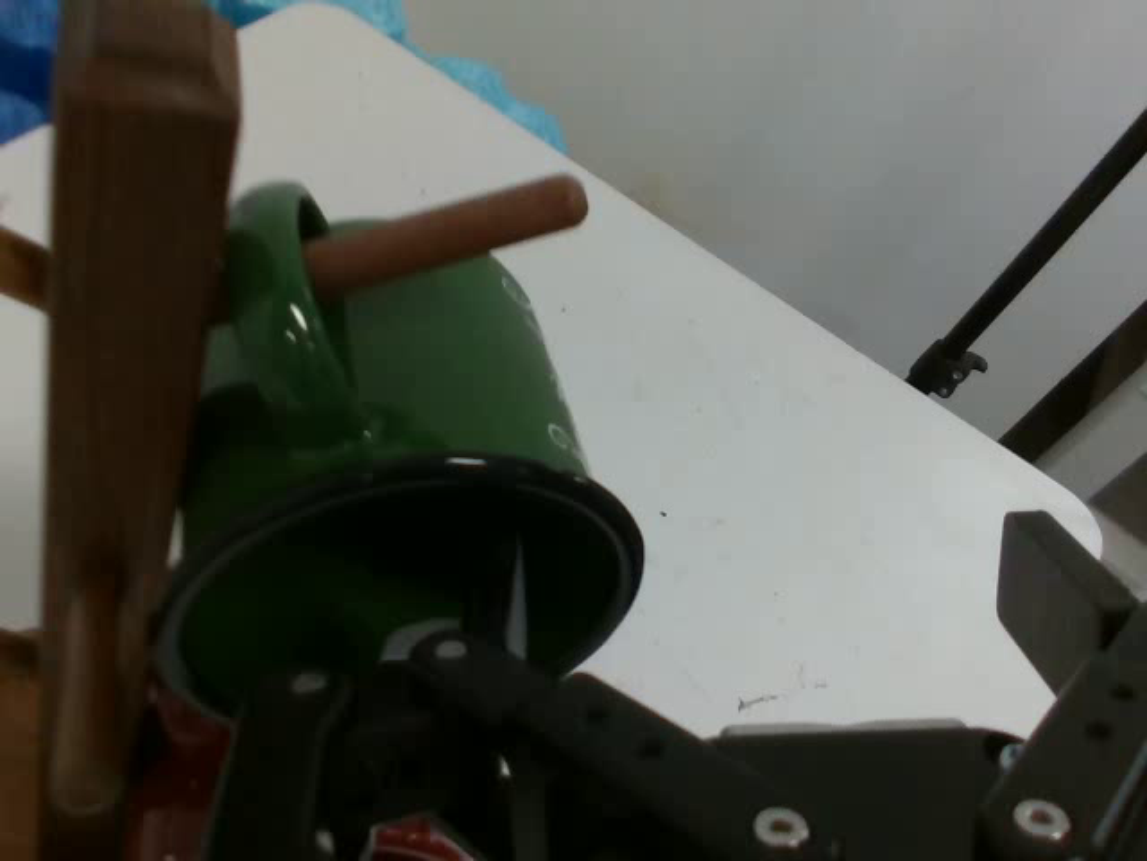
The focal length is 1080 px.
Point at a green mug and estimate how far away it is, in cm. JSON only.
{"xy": [388, 488], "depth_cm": 16.6}
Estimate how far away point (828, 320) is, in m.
1.16
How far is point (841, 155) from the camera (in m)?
1.04
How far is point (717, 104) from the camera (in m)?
1.06
